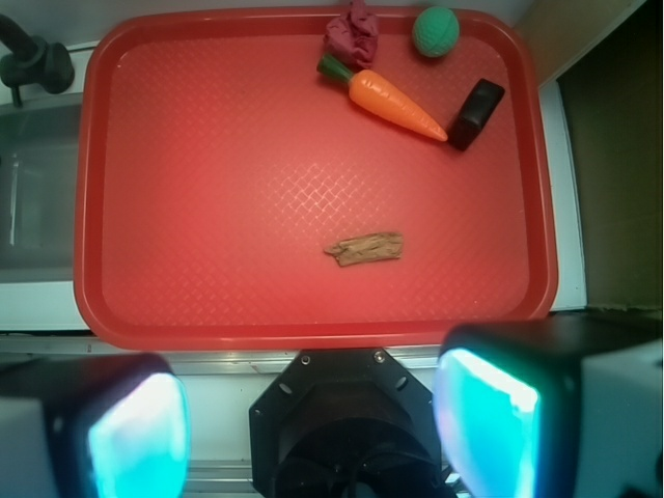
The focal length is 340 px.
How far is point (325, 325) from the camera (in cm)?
28.6
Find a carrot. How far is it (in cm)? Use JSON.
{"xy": [391, 104], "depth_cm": 28.5}
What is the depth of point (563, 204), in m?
0.306
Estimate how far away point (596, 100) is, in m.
0.277
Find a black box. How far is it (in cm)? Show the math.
Pixel: (476, 113)
Edge pixels: (454, 146), (493, 83)
Size in pixels = √((493 − 454)² + (146 − 83)²) = 74 px
Physical size ≈ 5.6 cm
Distance from the camera = focal length × physical size ÷ size in pixels = 340 × 5.6 ÷ 74 = 25.7 cm
